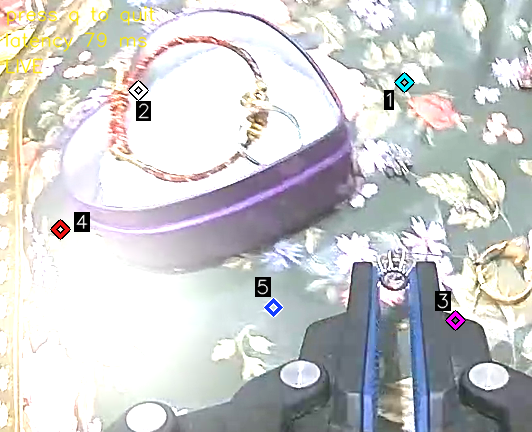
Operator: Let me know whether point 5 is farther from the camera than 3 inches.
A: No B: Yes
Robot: B
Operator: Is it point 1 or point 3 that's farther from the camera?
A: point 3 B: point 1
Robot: B
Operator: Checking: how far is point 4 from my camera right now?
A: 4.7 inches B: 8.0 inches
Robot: B
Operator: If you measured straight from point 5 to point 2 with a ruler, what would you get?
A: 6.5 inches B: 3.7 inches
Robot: B
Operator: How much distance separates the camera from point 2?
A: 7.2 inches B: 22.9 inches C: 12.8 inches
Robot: A
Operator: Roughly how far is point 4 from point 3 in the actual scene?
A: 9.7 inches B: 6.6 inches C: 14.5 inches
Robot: B
